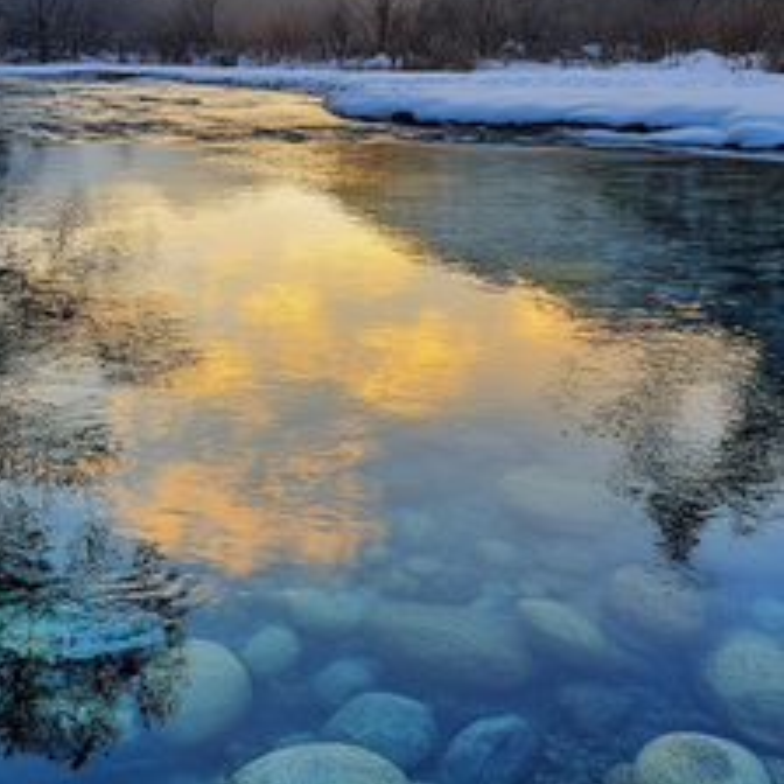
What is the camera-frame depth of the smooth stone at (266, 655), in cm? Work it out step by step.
Edges: (240, 651), (300, 651)
True span across the view ≈ 12.0 cm
Apparent span = 300 - 240 = 60 px
Focal length ≈ 890 px
Depth = focal length * true span / apparent span = 890 * 12.0 / 60 = 178.0 cm
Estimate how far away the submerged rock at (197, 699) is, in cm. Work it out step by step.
Edges: (215, 642), (180, 747)
True span across the view ≈ 20.5 cm
Apparent span = sqrt((215 - 180)^2 + (747 - 642)^2) = 111 px
Depth = focal length * true span / apparent span = 890 * 20.5 / 111 = 164.4 cm
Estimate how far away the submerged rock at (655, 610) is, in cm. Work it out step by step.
Edges: (608, 582), (704, 628)
True span across the view ≈ 22.6 cm
Apparent span = sqrt((704 - 608)^2 + (628 - 582)^2) = 106 px
Depth = focal length * true span / apparent span = 890 * 22.6 / 106 = 189.8 cm
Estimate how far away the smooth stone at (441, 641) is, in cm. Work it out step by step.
Edges: (370, 642), (529, 651)
True span across the view ≈ 32.5 cm
Apparent span = sqrt((529 - 370)^2 + (651 - 642)^2) = 159 px
Depth = focal length * true span / apparent span = 890 * 32.5 / 159 = 181.9 cm
